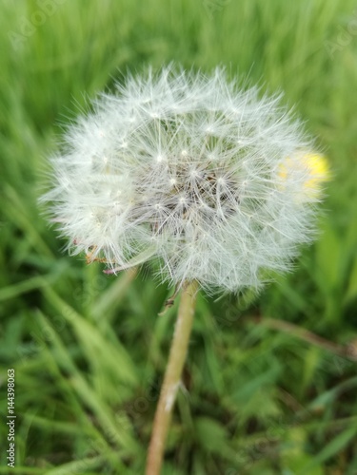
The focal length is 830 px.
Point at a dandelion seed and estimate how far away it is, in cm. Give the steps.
Position in the image: (188, 181)
Edge pixels: (55, 170), (320, 191)
Span in the image = √((320 - 55)² + (191 - 170)²) = 266 px
True span ≈ 4.7 cm
Depth = focal length · true span / span in the image = 830 · 4.7 / 266 = 14.7 cm
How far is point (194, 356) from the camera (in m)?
0.200
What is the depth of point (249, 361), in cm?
19.4
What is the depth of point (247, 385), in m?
0.191
